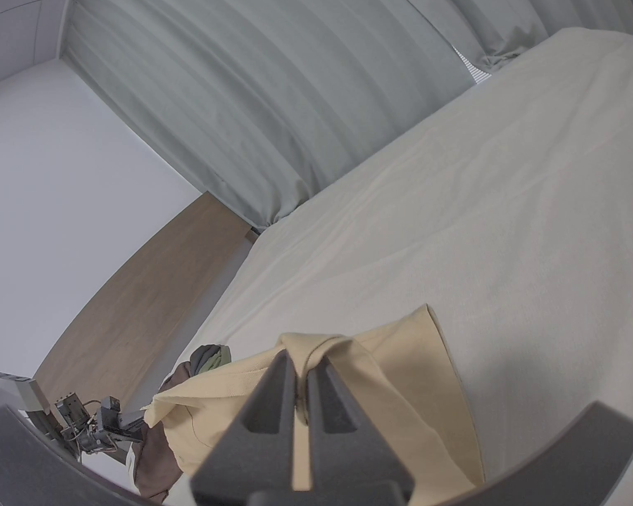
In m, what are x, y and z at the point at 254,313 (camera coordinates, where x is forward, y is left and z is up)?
(0.591, 0.177, -0.174)

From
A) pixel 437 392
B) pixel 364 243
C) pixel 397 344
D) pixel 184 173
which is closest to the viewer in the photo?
pixel 437 392

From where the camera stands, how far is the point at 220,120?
0.943 meters

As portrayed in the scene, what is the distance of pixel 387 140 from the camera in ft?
2.826

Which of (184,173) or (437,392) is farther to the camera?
(184,173)

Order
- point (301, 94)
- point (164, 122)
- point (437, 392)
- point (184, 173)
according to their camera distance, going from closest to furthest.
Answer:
point (437, 392), point (301, 94), point (164, 122), point (184, 173)

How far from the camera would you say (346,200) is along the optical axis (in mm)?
711

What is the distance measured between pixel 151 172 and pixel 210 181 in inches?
16.09

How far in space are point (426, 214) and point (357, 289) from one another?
18.2 cm

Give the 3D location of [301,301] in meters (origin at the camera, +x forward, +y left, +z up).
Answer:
(0.468, 0.032, -0.106)

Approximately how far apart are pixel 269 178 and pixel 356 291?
0.973m

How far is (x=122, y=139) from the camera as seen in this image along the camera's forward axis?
0.970 m

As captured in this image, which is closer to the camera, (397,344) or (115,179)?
(397,344)

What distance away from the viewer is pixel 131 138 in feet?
3.347

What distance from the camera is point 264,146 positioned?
0.995 m

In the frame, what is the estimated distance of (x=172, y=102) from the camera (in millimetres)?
893

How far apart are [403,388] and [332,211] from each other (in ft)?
2.039

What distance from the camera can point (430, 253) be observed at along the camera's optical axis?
297mm

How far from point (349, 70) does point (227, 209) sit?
3.486ft

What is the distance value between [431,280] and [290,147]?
0.974m

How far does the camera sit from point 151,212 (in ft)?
3.333

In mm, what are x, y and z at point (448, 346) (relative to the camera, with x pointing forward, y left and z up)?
(193, -136, -96)

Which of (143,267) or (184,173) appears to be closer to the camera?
(143,267)
